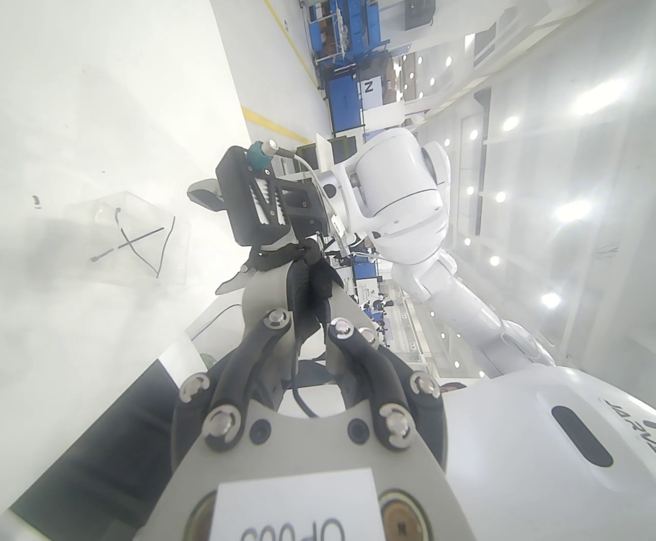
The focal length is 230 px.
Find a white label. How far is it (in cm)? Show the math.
Pixel: (333, 506)
Edge pixels: (216, 504), (378, 504)
Apparent span = 378 - 216 = 162 px
Physical span ≈ 3.4 cm
Distance from the camera = focal length · physical span / apparent span = 230 · 3.4 / 162 = 4.8 cm
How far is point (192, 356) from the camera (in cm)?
75.5
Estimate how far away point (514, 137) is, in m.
4.340
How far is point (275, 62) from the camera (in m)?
2.775
